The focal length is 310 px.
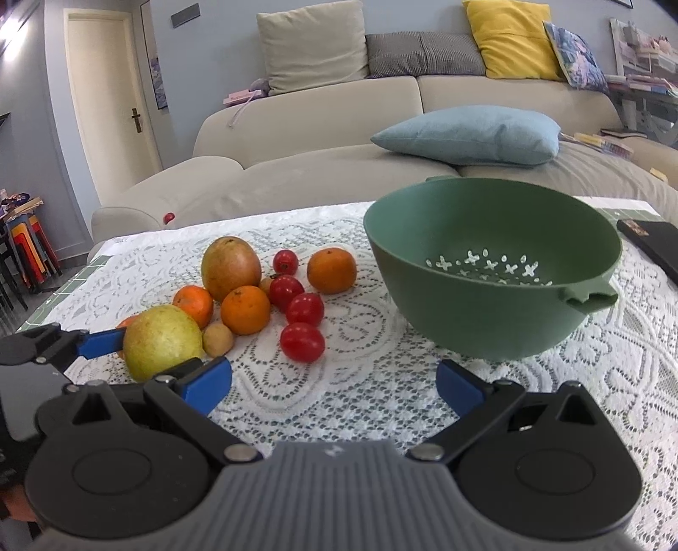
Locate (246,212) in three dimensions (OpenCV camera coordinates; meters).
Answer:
(-0.179, -0.148, 0.619)

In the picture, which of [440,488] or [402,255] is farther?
[402,255]

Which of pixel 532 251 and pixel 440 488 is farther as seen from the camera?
pixel 532 251

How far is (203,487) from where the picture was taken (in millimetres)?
44

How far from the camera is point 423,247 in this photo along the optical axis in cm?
29.5

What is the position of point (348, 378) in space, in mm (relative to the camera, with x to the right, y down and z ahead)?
(10, 63, 212)

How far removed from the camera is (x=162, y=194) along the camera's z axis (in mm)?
816

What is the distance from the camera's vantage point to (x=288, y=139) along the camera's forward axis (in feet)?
3.781

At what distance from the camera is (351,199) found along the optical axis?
0.565 metres

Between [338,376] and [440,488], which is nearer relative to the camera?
[440,488]

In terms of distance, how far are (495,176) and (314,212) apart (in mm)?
396

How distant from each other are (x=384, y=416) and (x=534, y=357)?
0.116 meters

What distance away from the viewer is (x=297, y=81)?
1.118 meters

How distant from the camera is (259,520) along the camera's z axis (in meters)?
0.038

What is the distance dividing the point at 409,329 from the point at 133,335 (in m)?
0.210

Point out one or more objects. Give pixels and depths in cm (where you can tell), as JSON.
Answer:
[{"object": "empty green colander bowl", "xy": [492, 271], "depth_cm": 28.6}, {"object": "black book", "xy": [655, 246]}, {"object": "beige sofa", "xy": [339, 140]}]

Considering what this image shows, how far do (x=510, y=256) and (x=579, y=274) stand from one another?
0.087 meters

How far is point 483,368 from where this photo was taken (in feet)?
0.637
